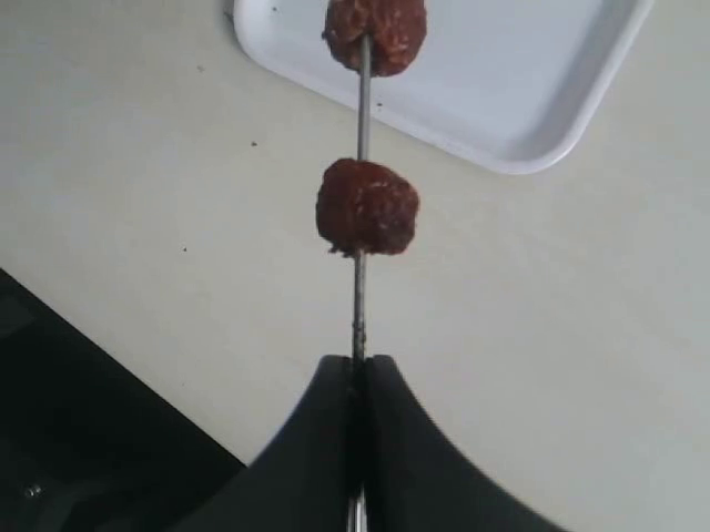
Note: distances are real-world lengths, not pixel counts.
How much distance lies between point (142, 328) and point (151, 340), point to point? 0.010 m.
When you look at this picture and think about how far things are from the camera, which would you say is nearer, point (632, 121) or point (112, 160)? Point (632, 121).
Point (102, 234) and point (514, 390): which is further from the camera? Point (102, 234).
